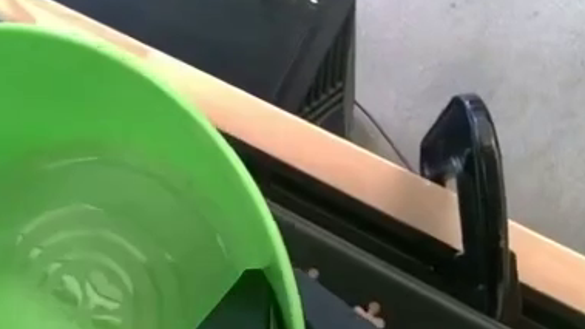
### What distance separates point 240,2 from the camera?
Point 240,2 sits about 0.657 m away.

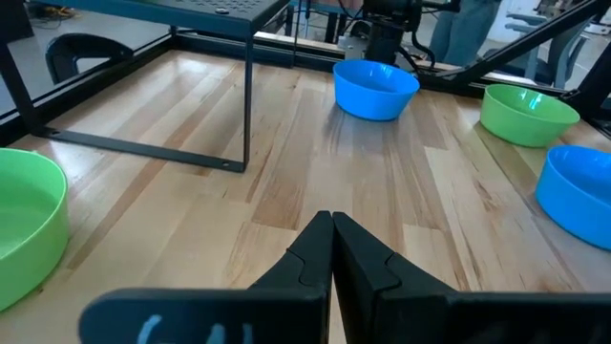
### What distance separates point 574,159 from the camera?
Point 574,159 sits about 0.330 m away.

